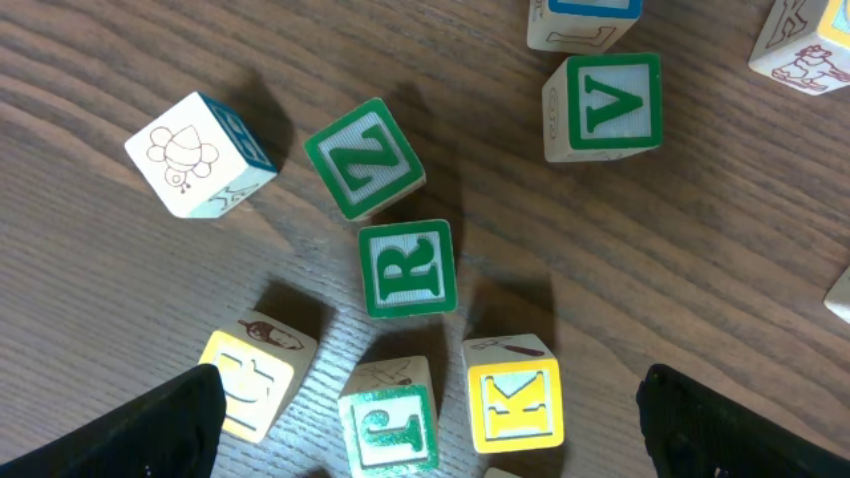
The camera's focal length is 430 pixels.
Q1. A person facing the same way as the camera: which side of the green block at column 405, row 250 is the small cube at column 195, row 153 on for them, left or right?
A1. left

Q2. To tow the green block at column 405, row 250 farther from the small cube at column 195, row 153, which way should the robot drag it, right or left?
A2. right

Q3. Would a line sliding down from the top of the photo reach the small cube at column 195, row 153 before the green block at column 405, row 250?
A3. yes

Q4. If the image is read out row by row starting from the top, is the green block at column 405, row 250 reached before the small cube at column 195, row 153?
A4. no

